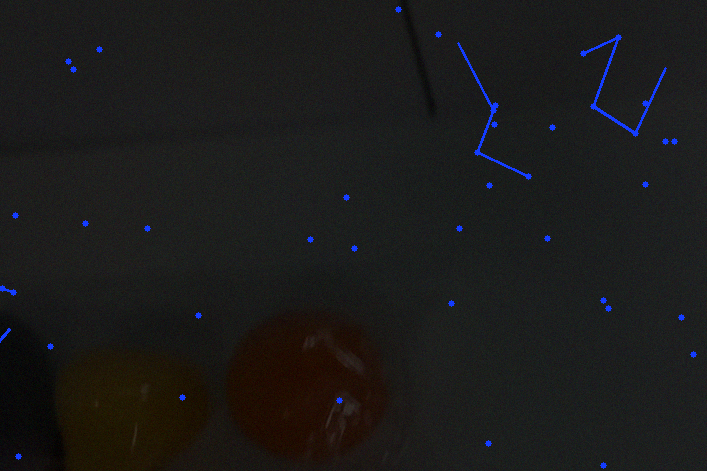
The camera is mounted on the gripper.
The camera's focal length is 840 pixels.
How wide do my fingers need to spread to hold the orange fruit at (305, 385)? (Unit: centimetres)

7.9

